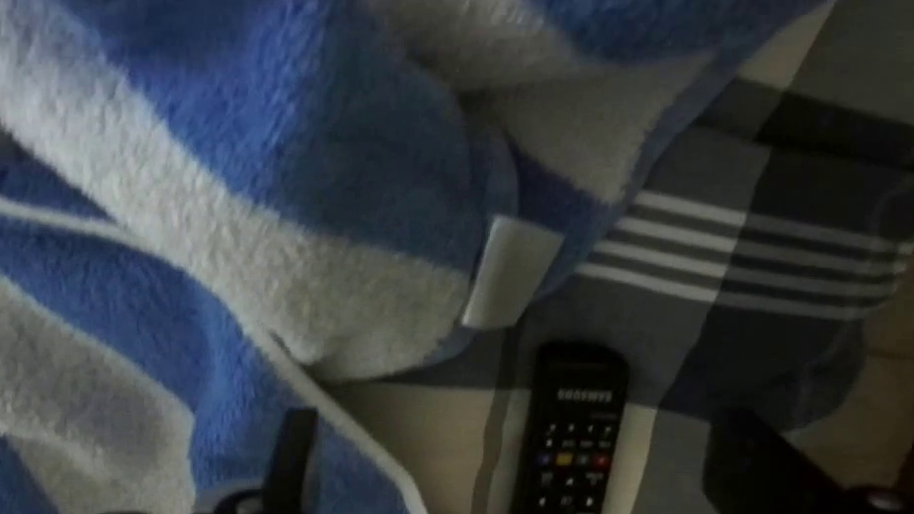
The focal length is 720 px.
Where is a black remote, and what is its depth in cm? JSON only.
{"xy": [572, 469], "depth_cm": 31.3}
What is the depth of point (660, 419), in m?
0.320
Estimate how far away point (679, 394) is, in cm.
31.7
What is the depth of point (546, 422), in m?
0.304
